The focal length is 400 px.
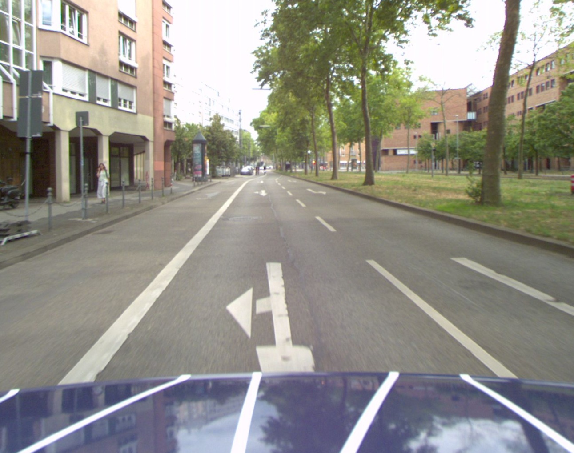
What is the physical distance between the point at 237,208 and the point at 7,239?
8912 mm

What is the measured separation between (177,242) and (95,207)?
8390mm

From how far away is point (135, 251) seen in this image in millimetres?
8359

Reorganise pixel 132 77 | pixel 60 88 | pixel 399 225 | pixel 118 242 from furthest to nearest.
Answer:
pixel 132 77
pixel 60 88
pixel 399 225
pixel 118 242

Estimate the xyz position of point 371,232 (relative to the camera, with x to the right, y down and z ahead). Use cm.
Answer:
(199, 10, 994)

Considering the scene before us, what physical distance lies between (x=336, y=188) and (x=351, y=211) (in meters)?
11.1

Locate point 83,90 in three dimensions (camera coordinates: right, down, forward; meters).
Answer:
(-9.51, -6.32, 17.58)

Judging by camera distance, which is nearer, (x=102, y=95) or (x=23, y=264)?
(x=23, y=264)

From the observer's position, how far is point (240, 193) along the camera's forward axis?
78.3 ft

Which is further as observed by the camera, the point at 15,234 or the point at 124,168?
the point at 124,168

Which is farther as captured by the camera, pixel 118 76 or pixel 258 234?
pixel 118 76

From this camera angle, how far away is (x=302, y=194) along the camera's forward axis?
22.5 meters

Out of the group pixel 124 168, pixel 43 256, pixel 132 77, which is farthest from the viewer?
pixel 124 168

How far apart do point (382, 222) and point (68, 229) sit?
856 cm

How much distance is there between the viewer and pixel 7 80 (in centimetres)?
1326

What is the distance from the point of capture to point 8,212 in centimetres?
1407

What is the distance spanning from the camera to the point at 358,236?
9.60m

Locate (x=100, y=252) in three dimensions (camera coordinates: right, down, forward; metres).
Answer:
(-3.93, 0.52, 8.38)

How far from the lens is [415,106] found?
49.3 metres

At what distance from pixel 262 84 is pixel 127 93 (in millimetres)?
12942

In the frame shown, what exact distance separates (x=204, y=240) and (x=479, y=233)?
6090 mm

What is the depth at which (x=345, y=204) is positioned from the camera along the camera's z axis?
16.7 m

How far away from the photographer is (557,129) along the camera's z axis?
41068mm
